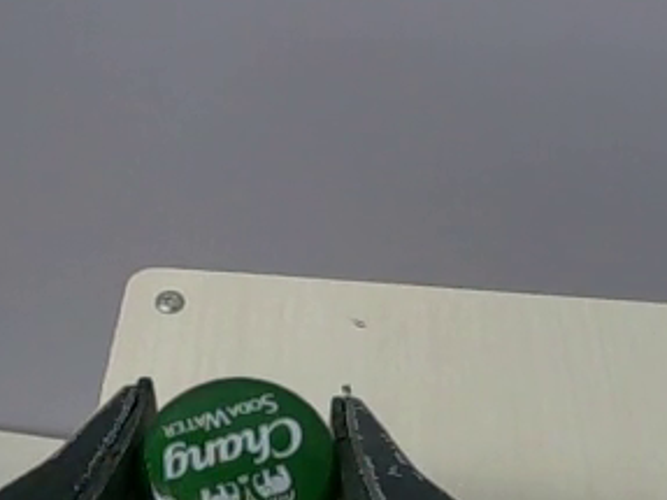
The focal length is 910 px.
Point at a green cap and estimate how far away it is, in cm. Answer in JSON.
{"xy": [275, 480], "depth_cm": 10.3}
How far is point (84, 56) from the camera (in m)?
0.46
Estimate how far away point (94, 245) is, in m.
0.56
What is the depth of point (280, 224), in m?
0.53
